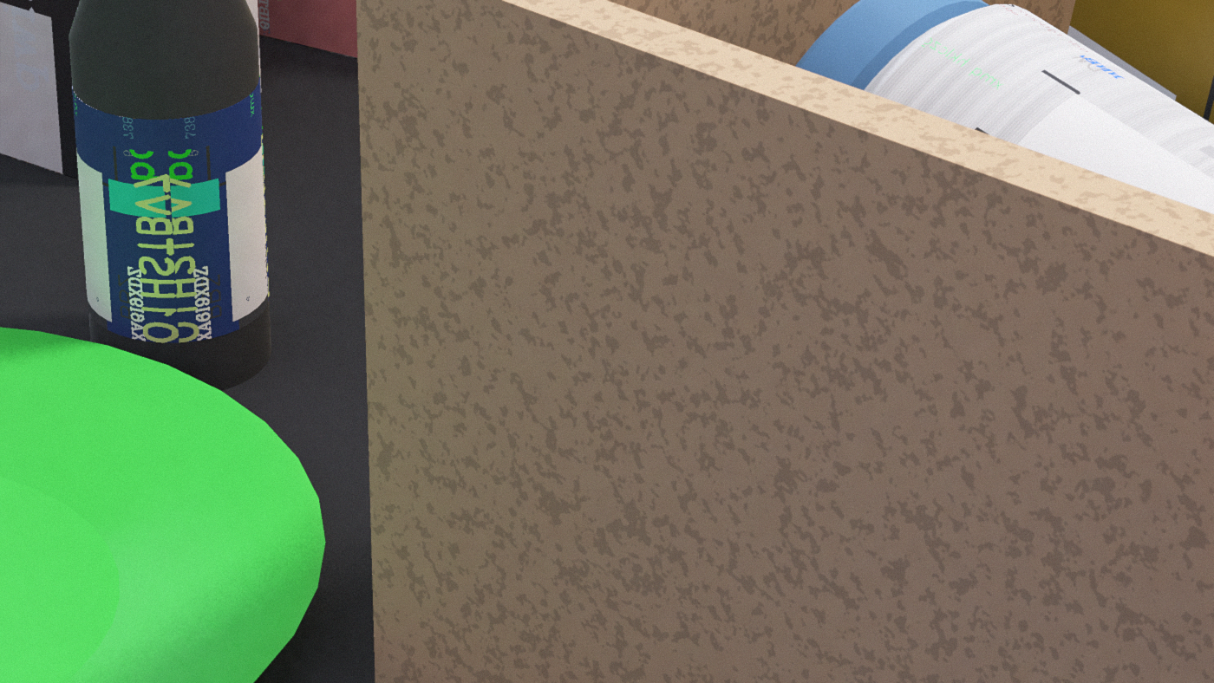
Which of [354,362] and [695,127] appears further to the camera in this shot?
[354,362]

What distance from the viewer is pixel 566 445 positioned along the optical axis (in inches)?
25.91

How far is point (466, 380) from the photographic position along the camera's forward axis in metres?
0.67

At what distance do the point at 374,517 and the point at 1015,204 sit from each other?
19.0 centimetres

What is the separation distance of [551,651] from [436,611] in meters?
0.03

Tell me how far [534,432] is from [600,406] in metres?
0.02

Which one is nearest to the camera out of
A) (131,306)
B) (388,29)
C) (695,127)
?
(695,127)

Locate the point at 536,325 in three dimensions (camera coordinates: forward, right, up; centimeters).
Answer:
(65.1, -1.3, 0.3)

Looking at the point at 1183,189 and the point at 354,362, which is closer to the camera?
the point at 1183,189

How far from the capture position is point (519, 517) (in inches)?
26.57

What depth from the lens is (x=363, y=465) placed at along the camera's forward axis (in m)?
0.81

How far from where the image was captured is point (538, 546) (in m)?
0.67

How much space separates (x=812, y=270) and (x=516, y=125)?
0.07 m

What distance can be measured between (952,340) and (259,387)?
11.75 inches

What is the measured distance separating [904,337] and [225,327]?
0.28 meters

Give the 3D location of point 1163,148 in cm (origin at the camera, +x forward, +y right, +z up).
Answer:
(64.9, 10.3, 3.6)

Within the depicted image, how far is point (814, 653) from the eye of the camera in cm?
63.3

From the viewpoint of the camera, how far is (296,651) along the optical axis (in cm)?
74.6

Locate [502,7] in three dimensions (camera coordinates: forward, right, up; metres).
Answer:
(0.626, -0.019, 0.060)

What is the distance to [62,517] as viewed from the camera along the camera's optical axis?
0.79m

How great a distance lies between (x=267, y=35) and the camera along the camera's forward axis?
1.03 meters

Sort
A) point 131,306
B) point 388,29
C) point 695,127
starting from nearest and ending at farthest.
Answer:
point 695,127 < point 388,29 < point 131,306
